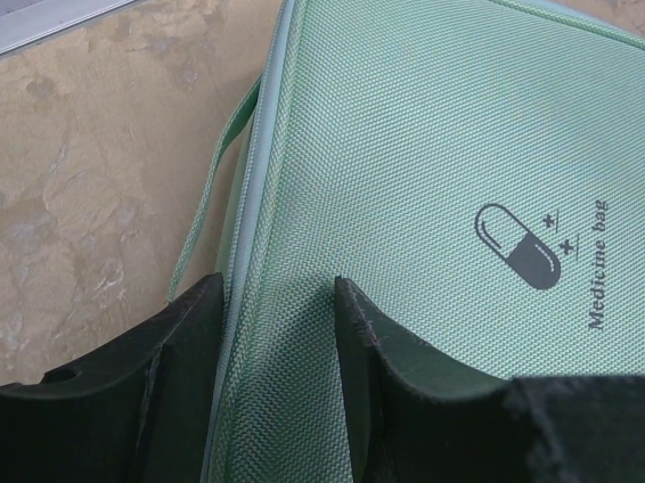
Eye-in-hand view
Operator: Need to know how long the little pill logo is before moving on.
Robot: About 3.9 cm.
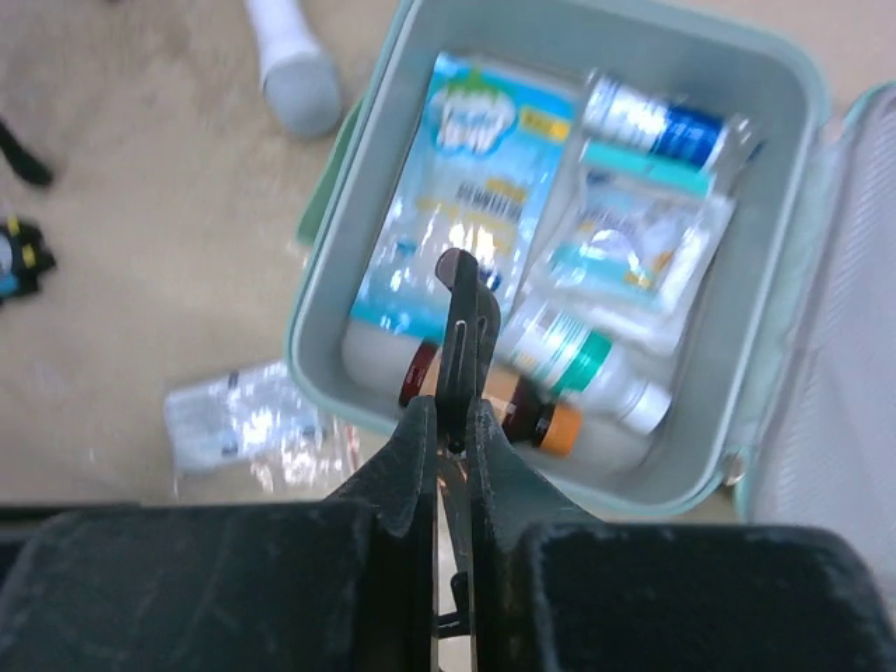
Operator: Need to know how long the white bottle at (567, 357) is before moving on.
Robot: About 9.9 cm.
